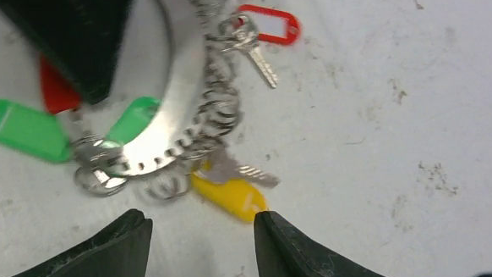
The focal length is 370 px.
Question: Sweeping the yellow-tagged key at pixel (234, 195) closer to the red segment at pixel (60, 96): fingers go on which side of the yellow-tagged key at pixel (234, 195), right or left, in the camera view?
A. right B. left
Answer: A

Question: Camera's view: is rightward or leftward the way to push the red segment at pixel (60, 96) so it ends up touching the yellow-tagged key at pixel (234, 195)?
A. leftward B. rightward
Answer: B

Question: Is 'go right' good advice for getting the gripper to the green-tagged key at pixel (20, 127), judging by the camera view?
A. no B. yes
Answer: A

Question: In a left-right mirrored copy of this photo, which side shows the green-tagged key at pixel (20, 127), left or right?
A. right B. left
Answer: A

